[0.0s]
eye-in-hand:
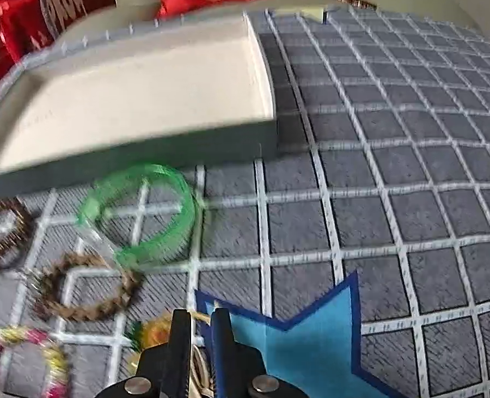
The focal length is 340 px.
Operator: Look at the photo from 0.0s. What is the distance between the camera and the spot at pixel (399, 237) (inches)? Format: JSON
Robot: {"value_in": 7.1}
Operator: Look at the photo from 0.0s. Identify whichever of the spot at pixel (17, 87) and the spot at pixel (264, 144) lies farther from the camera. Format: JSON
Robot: {"value": "spot at pixel (17, 87)"}
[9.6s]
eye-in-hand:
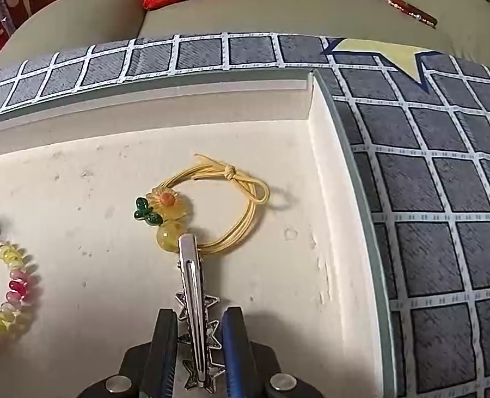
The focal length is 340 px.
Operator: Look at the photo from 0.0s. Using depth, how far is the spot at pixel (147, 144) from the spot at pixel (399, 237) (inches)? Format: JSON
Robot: {"value_in": 6.4}
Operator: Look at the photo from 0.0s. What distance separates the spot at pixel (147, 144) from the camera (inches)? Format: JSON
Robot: {"value_in": 8.1}
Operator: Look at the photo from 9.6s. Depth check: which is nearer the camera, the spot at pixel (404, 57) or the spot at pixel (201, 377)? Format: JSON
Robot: {"value": "spot at pixel (201, 377)"}
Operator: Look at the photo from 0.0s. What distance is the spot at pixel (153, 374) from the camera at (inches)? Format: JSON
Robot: {"value_in": 3.2}
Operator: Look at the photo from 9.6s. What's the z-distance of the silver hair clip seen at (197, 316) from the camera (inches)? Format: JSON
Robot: {"value_in": 4.8}
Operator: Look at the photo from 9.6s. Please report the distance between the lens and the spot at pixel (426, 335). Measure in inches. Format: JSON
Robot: {"value_in": 4.8}
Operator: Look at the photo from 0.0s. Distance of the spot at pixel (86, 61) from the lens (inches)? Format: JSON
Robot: {"value_in": 13.8}
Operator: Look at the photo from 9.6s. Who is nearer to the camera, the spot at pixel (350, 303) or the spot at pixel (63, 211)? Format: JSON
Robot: {"value": "spot at pixel (350, 303)"}
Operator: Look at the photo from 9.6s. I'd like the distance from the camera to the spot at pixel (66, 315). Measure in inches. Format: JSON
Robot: {"value_in": 5.0}
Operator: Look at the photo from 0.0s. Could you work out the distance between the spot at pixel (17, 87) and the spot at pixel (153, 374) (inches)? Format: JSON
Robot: {"value_in": 15.7}
